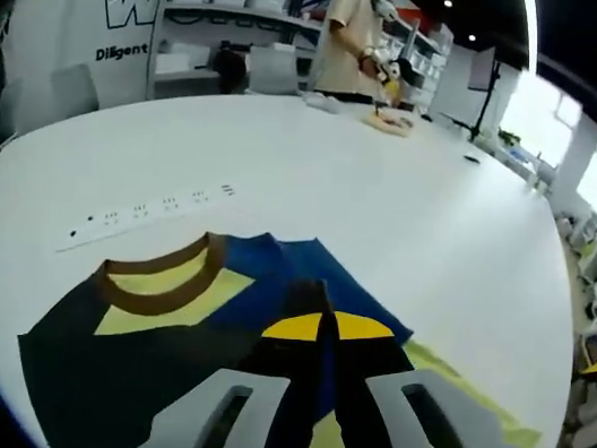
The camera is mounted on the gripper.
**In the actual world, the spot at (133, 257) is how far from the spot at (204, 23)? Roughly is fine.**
It comes to 96 in.

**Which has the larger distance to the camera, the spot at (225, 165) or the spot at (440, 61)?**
That would be the spot at (440, 61).

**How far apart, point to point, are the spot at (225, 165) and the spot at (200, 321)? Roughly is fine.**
I'd say 10 in.

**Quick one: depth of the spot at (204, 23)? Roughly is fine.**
61 in, roughly.

